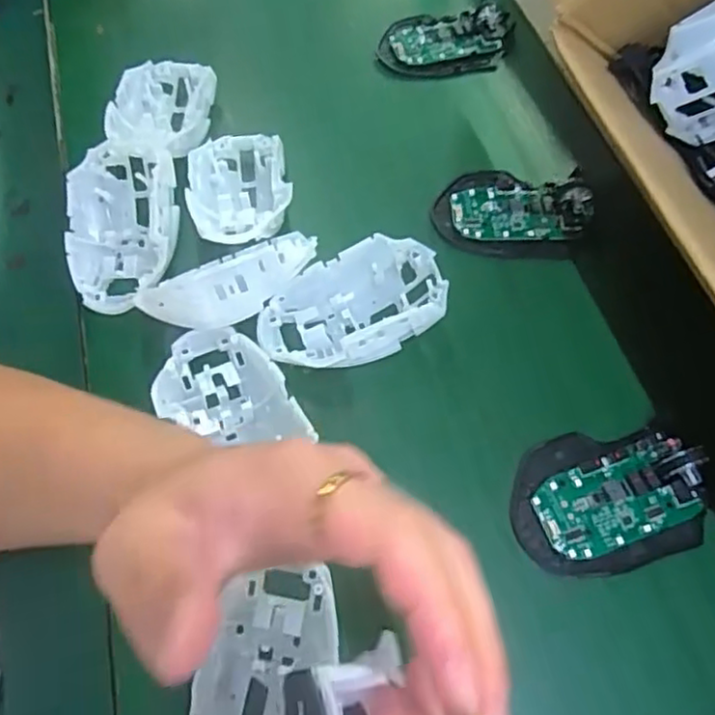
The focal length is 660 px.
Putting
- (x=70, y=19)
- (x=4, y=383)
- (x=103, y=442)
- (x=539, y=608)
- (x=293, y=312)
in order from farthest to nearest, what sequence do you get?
(x=70, y=19) > (x=293, y=312) > (x=539, y=608) > (x=4, y=383) > (x=103, y=442)

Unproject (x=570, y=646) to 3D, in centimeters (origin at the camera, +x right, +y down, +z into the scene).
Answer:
(10.8, 14.5, 34.7)

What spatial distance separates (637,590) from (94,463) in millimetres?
279

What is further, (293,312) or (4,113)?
(4,113)

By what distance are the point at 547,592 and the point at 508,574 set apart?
2.2 centimetres

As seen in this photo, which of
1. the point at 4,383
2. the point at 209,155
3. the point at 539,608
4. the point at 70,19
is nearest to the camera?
the point at 4,383

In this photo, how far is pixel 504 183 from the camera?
0.465 meters

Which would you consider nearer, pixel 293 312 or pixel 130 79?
pixel 293 312

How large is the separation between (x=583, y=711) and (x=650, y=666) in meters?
0.042

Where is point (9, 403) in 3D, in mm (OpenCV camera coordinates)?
(-157, 20, 298)

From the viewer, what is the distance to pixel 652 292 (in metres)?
0.473

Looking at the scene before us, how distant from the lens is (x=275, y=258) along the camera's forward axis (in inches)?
14.77

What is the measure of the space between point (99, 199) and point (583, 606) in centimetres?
38.2

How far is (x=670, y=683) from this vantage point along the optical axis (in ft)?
1.115

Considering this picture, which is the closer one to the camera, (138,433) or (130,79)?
(138,433)

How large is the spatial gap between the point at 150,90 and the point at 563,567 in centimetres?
43.9

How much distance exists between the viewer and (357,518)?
0.186m

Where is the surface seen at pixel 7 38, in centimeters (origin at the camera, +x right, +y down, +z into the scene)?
(-28.6, -26.2, 51.4)

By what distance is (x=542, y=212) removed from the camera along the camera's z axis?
0.454m

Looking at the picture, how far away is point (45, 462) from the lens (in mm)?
271

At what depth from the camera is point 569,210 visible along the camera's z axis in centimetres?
44.6

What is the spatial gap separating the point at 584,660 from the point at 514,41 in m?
0.469

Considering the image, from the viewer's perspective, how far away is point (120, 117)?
18.41 inches
